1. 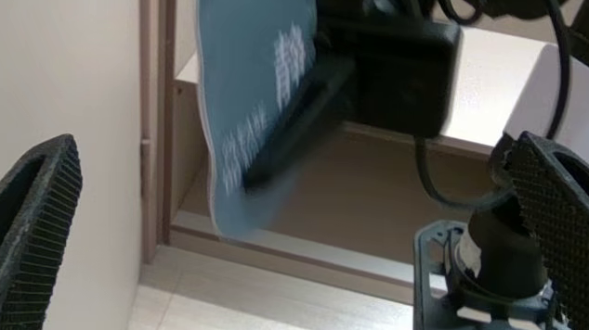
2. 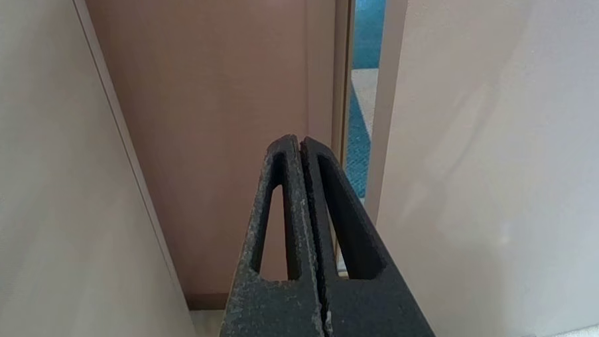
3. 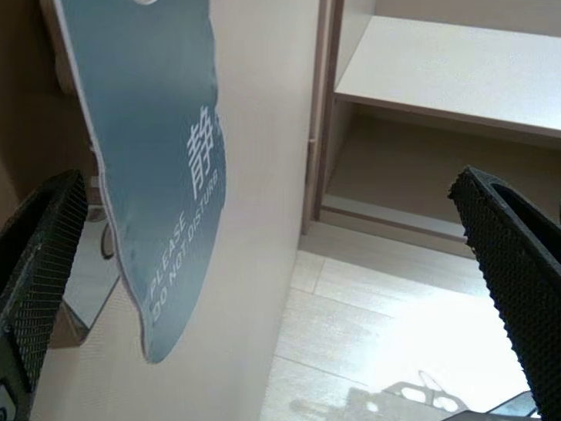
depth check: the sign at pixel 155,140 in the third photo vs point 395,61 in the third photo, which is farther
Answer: Checking the sign at pixel 155,140 in the third photo against point 395,61 in the third photo, the farther from the camera turns out to be point 395,61 in the third photo.
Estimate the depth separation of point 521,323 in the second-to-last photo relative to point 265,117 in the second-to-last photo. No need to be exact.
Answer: The difference in camera distance, point 521,323 in the second-to-last photo minus point 265,117 in the second-to-last photo, is 0.24 m.
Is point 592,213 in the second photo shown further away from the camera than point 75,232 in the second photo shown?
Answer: Yes
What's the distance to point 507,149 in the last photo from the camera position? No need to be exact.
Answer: Point 507,149 in the last photo appears at a camera distance of 1.65 m.
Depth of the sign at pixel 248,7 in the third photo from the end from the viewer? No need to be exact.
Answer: The depth at the sign at pixel 248,7 in the third photo from the end is 0.21 m.
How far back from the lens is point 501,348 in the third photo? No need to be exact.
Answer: The z-distance from the camera to point 501,348 in the third photo is 1.19 m.
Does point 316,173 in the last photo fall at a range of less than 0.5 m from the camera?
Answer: No
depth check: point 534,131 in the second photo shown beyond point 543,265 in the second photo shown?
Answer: No
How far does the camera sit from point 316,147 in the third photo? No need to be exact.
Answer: The depth of point 316,147 in the third photo is 1.26 m.
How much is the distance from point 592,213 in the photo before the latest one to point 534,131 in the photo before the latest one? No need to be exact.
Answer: Point 592,213 in the photo before the latest one and point 534,131 in the photo before the latest one sit about 0.24 m from each other.
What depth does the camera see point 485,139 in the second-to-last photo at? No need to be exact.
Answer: Point 485,139 in the second-to-last photo has a depth from the camera of 0.57 m.
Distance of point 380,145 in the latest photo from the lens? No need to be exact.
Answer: The depth of point 380,145 in the latest photo is 1.62 m.
